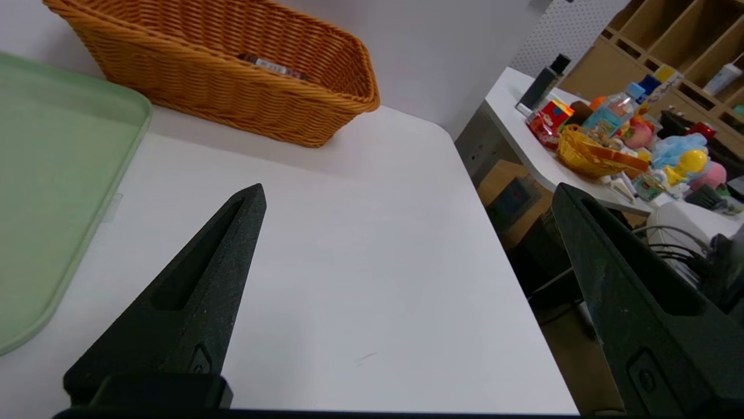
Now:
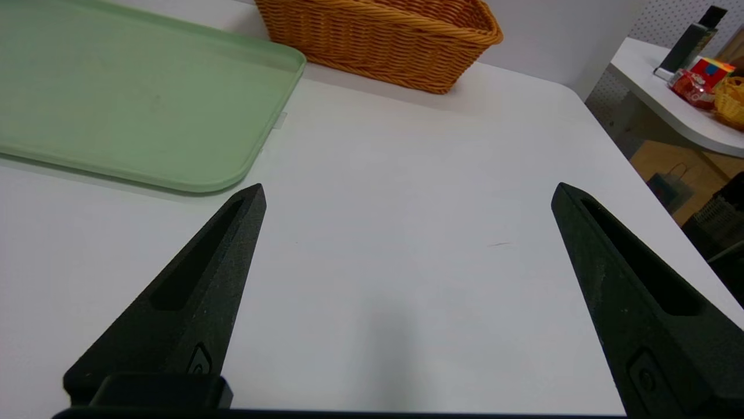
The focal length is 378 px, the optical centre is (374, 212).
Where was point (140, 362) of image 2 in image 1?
on the gripper
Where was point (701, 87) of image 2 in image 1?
[549, 129]
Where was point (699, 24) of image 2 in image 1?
[550, 68]
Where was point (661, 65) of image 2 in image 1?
[521, 101]
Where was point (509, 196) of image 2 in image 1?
[379, 286]
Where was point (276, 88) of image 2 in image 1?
[111, 154]
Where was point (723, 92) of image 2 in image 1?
[564, 139]
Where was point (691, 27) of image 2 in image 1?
[545, 70]
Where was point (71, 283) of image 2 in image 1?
out of view
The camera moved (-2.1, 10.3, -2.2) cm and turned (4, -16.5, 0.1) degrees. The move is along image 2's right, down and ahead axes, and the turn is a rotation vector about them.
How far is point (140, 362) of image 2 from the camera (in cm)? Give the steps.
Same point in image 1: it moves with the camera, so can't triangulate
Depth ≈ 6.1 cm
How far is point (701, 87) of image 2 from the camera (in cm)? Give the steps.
Same point in image 1: (549, 129)
Lens distortion: small
Without the rotation = (549, 129) rotated by (-4, 16.5, -0.1) degrees = (702, 142)
Disparity in y = 142 − 87 = 55 px
Pixels from centre = 142 − 212 = -70 px
Depth = (focal length × move down − pixels from centre × move ahead) ÷ disparity = (378 × 10.3 − (-70) × (-2.2)) ÷ 55 = (3893.4 − 154) ÷ 55 = 3739.4 ÷ 55 = 68.0 cm
